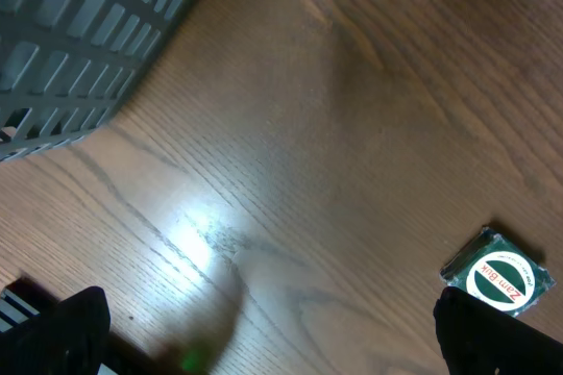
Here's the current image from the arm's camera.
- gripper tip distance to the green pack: 277 millimetres
